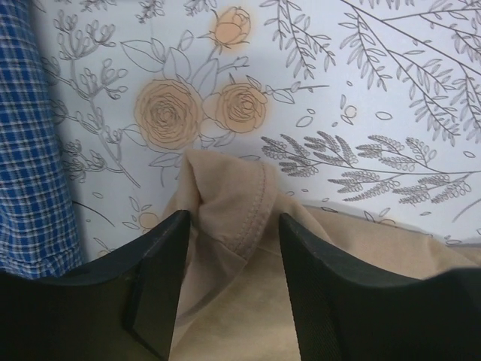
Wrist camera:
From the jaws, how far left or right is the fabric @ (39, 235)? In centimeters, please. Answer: 10.1cm to the left
